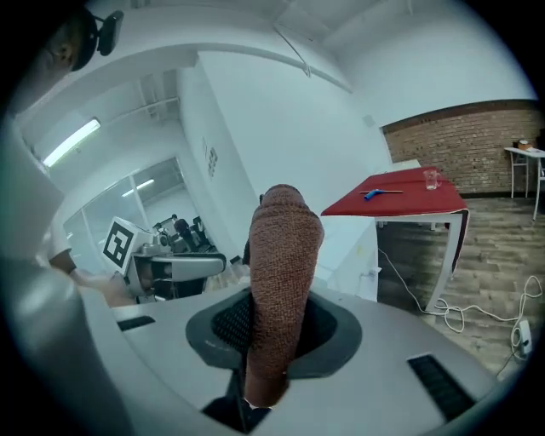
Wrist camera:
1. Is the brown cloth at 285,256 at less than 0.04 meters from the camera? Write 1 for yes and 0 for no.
0
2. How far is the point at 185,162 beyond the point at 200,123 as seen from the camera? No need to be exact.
1.1 meters
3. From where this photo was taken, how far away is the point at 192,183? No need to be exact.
2.0 meters
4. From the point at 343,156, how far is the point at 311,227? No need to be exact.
1.3 meters
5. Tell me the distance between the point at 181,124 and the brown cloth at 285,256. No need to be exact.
3.1 meters
